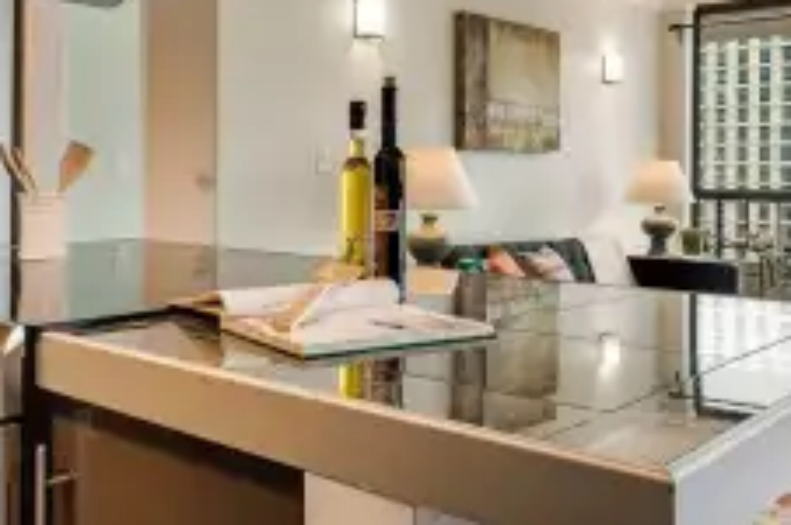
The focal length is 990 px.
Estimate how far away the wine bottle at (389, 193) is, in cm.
152.4
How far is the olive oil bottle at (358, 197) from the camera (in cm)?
161.6
